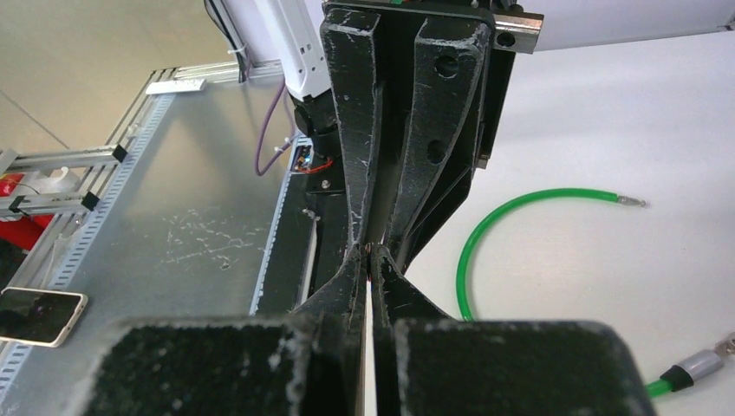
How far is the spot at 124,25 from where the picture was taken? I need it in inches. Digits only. 63.2
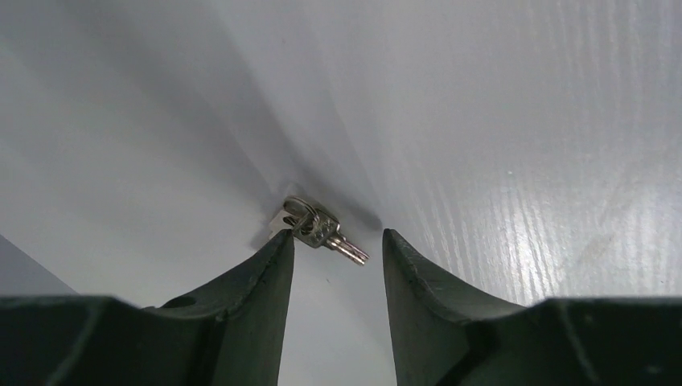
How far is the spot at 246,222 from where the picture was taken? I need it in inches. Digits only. 6.6
